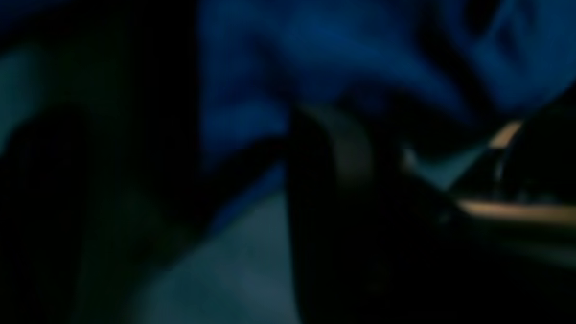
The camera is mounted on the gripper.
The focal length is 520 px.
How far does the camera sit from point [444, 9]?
about 0.183 metres
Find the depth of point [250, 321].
about 0.141 metres
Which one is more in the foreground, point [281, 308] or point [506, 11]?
point [281, 308]
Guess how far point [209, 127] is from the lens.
about 0.125 metres
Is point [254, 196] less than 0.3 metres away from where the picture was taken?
yep
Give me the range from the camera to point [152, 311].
about 0.121 metres
